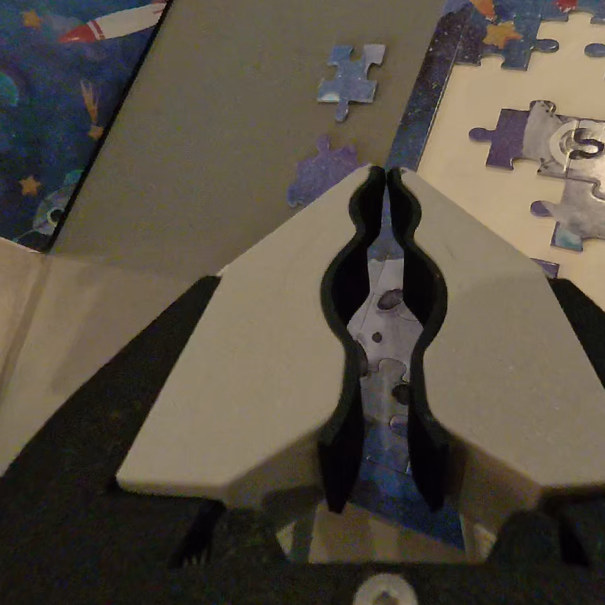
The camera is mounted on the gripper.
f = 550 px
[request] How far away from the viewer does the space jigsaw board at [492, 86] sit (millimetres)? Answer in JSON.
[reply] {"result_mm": 212}
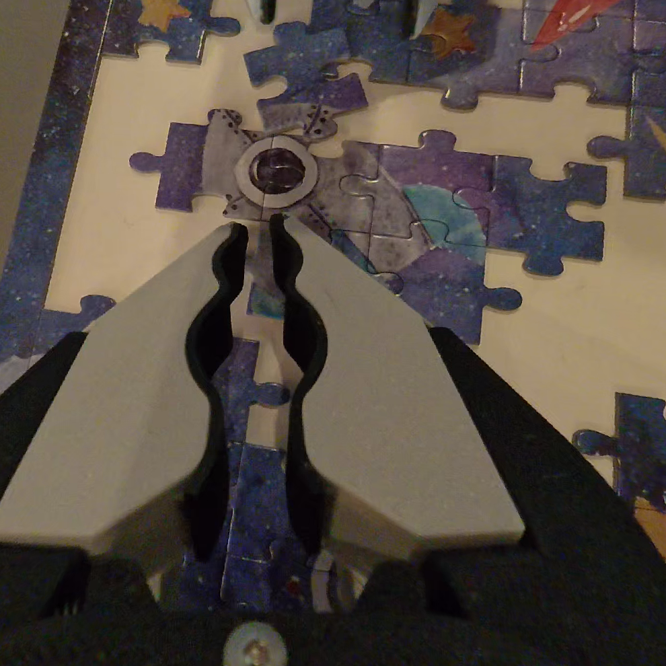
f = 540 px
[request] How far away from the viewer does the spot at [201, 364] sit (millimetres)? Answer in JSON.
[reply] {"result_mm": 90}
